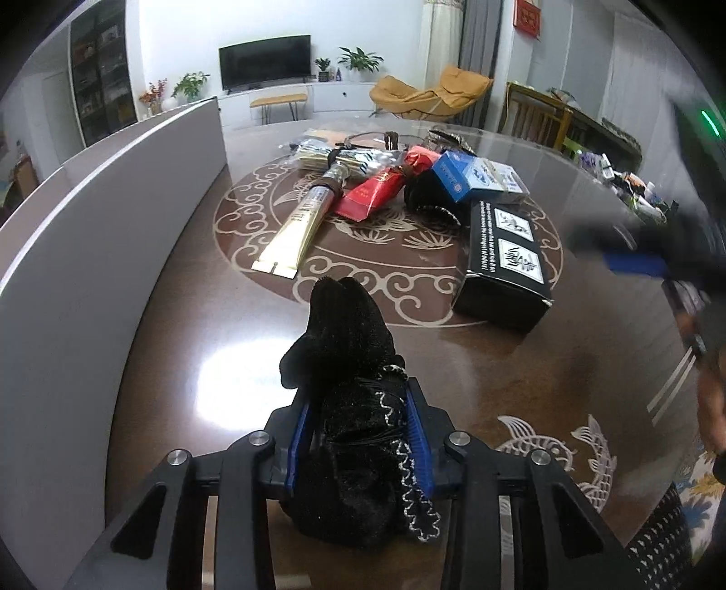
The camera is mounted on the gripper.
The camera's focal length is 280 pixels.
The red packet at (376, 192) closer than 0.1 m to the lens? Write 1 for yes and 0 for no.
0
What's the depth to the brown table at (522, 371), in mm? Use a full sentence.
Seen from the camera, the brown table at (522, 371) lies at a depth of 142 mm.
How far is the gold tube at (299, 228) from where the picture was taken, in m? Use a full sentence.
The camera is separated from the gold tube at (299, 228) by 0.200 m.
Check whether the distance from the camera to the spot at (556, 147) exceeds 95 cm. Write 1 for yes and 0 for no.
1
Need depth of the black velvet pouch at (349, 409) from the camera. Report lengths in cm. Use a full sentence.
In this image, the depth of the black velvet pouch at (349, 409) is roughly 9.4 cm.
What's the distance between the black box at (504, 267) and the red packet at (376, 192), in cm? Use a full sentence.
The vector from the black box at (504, 267) to the red packet at (376, 192) has a length of 12.3 cm.
